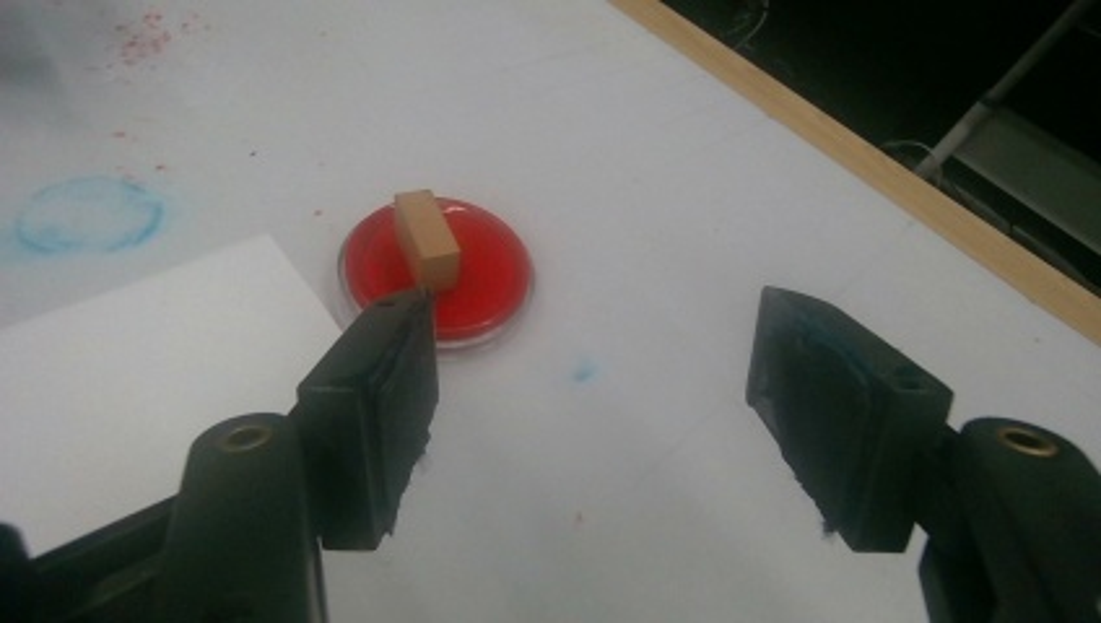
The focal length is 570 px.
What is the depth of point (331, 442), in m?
0.069
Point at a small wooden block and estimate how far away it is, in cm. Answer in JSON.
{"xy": [427, 240], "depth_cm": 21.0}
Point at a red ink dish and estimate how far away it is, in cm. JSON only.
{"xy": [479, 307], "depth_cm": 22.5}
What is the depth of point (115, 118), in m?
0.263
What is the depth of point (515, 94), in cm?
34.9
